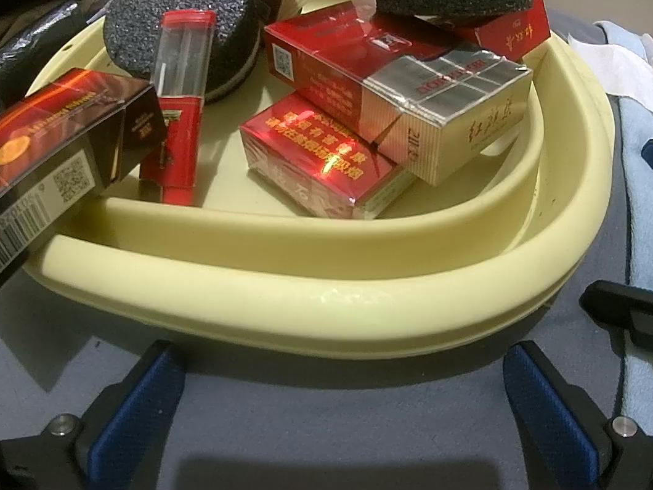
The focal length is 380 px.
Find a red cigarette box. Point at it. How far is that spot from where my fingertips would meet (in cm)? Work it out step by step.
Where the fingertips would meet: at (343, 339), depth ≈ 13.1 cm
Red cigarette box: at (297, 147), depth ≈ 12.5 cm
Forward = object depth − fingertip depth = 12.5 − 13.1 = -0.6 cm
Right of the fingertips ≈ -1.6 cm
Down from the fingertips ≈ -6.7 cm
Straight-line distance = √(forward² + right² + down²) = √((-0.6)² + (-1.6)² + (-6.7)²) = 6.9 cm
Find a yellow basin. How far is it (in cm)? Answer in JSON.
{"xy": [307, 283], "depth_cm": 7.9}
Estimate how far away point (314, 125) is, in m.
0.13
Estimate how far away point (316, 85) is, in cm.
12.8
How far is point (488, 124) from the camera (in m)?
0.12
